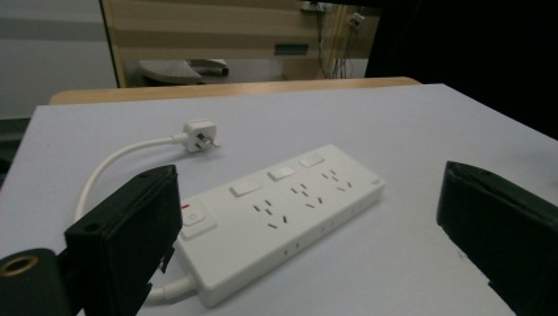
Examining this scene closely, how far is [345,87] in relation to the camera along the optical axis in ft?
2.116

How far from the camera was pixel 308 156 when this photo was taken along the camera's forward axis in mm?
330

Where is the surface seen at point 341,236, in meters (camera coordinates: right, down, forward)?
(0.059, 0.075, 0.272)

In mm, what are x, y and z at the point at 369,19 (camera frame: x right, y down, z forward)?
(532, -824, 1684)

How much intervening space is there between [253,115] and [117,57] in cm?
118.0

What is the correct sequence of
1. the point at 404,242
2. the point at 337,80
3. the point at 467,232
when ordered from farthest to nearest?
1. the point at 337,80
2. the point at 404,242
3. the point at 467,232

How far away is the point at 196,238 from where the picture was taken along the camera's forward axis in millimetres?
220

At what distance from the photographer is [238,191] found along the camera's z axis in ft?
0.869

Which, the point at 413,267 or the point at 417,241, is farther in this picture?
the point at 417,241

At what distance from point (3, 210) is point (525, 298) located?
1.139ft

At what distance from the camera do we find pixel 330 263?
0.247 metres

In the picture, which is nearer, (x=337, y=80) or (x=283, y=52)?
(x=337, y=80)

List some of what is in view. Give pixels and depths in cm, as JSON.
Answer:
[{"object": "red-marked switch", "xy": [195, 216], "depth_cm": 23.6}]

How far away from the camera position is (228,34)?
4.758ft

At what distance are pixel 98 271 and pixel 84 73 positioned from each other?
5.011 feet

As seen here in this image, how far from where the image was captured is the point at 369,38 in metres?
1.758

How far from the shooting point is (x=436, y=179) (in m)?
0.369

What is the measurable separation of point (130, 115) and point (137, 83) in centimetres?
165.8
